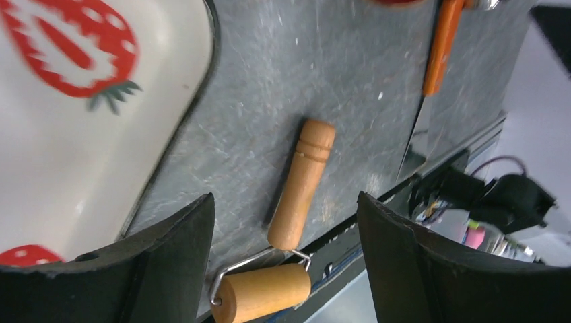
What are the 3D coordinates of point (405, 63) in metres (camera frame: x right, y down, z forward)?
(0.128, -0.111, 0.323)

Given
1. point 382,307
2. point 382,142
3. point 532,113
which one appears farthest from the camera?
point 532,113

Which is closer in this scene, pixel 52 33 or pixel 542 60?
pixel 52 33

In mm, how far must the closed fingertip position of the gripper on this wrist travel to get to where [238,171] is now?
88

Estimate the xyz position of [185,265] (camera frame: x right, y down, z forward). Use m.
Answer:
(-0.038, 0.037, 0.104)

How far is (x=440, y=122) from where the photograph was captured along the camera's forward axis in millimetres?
445

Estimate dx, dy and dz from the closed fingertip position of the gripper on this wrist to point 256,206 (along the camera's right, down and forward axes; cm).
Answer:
(-2.8, 2.0, 10.7)

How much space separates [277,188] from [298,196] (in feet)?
0.09

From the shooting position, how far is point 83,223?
16.8cm

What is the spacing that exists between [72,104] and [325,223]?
268 mm

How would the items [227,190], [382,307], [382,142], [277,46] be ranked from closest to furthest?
1. [382,307]
2. [277,46]
3. [227,190]
4. [382,142]

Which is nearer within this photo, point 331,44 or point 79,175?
point 79,175

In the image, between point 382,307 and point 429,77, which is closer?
point 382,307

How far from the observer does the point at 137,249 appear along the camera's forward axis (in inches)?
3.09

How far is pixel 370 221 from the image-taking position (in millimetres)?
126

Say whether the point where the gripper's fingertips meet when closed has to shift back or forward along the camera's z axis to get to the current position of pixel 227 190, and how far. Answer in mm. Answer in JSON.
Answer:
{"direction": "forward", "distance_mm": 79}

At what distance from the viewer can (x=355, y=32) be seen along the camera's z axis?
0.25 m

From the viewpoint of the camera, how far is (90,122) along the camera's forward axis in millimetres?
151

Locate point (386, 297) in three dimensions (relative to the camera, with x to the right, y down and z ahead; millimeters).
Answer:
(35, 49, 105)

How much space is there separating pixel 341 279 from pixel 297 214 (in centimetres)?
21.9

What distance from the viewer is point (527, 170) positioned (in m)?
0.69

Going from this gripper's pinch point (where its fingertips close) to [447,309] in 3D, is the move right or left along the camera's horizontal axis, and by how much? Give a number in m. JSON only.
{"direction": "right", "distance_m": 0.038}

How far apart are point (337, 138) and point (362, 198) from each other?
0.525 feet

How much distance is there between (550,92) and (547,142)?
0.11 m

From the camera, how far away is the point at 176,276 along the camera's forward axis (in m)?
0.10

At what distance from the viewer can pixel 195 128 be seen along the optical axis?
19.2 centimetres

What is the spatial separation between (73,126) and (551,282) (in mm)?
186
